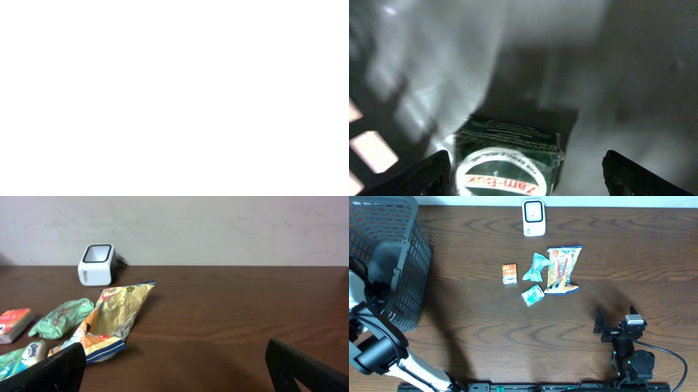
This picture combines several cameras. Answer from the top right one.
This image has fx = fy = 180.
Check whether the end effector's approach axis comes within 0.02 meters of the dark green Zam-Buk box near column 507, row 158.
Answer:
Yes
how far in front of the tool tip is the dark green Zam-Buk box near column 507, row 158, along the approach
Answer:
Still 0.5 centimeters.
